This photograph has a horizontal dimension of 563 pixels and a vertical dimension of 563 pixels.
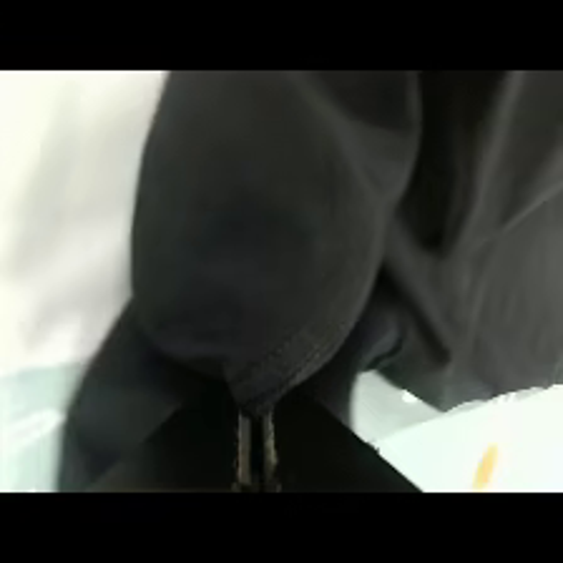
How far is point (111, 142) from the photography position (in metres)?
0.175

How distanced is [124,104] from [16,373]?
83 mm

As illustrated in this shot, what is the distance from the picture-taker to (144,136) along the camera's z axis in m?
0.183

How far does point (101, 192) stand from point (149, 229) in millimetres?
20

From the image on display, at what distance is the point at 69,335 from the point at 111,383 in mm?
20

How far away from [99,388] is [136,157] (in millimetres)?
72

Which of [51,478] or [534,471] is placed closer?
[51,478]

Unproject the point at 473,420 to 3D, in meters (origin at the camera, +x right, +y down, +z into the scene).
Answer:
(0.144, 0.088, 0.410)

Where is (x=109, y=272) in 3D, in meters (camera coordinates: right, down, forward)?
(-0.047, -0.006, 0.185)

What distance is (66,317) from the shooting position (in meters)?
0.179

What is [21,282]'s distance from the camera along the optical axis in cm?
16.7

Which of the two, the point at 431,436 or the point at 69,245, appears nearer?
the point at 69,245

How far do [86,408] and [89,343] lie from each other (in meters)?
0.020

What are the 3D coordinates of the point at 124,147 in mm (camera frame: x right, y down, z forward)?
(-41, -43, 178)

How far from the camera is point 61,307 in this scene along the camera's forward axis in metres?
0.177

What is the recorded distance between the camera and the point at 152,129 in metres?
0.184

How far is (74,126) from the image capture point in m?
0.166

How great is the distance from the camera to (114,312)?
0.625 ft

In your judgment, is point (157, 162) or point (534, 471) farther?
point (534, 471)

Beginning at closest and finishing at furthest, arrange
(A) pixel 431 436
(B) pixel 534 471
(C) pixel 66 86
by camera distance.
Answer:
1. (C) pixel 66 86
2. (A) pixel 431 436
3. (B) pixel 534 471

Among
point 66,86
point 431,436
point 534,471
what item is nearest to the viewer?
point 66,86

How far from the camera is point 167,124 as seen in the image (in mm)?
187
